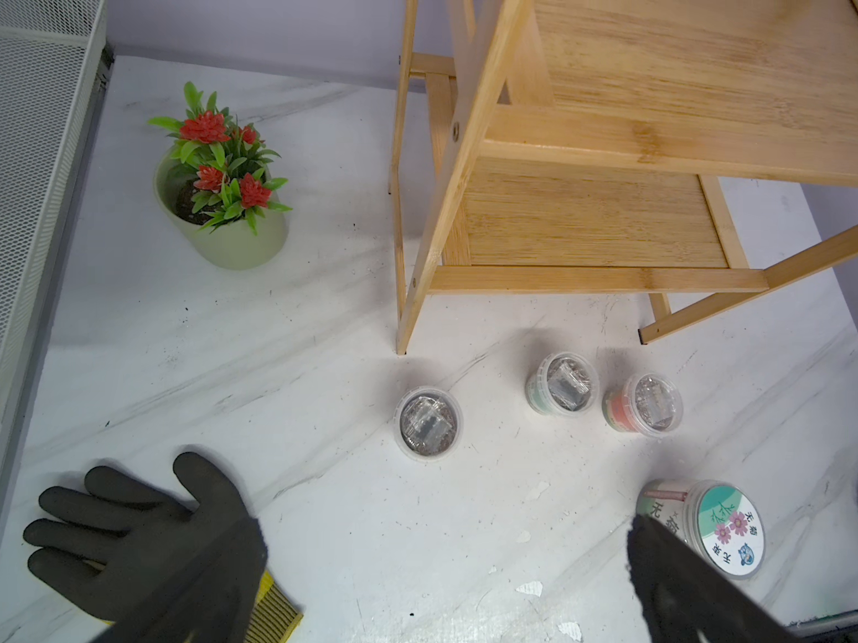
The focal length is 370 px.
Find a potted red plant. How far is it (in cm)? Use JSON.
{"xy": [213, 183], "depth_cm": 33.4}
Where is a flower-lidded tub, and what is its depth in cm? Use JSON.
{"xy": [704, 510], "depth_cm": 37.3}
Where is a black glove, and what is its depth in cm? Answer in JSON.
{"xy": [129, 529], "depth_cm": 32.5}
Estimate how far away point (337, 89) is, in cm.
54.1
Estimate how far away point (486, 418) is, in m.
0.44
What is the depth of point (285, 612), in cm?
34.2
